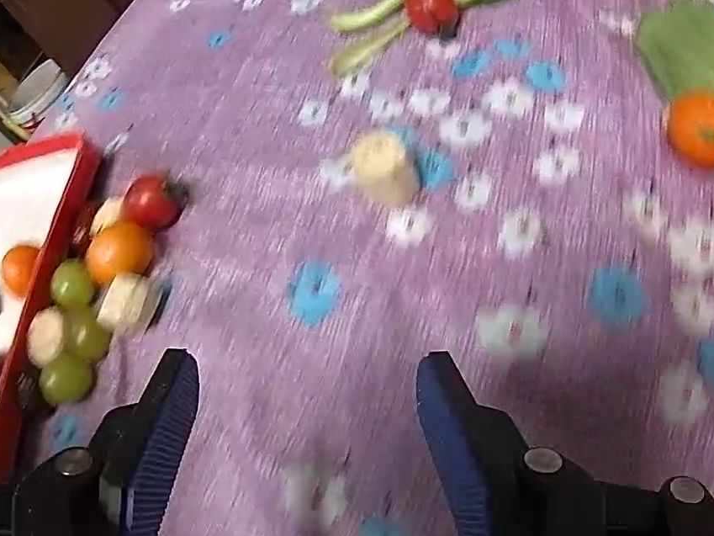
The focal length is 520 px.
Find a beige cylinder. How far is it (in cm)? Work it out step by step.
Position in the image: (382, 163)
Edges: (369, 132), (397, 207)
Size in the image = √((397 − 369)² + (207 − 132)²) = 80 px
Physical size ≈ 3.4 cm
Distance = focal length × physical size ÷ size in the image = 520 × 3.4 ÷ 80 = 22.1 cm
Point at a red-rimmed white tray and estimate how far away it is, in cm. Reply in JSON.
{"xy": [27, 193], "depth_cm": 35.1}
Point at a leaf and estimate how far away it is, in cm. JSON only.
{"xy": [685, 45], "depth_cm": 19.3}
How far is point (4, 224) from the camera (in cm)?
34.2
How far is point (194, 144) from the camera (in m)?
0.311
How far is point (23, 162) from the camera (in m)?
0.351
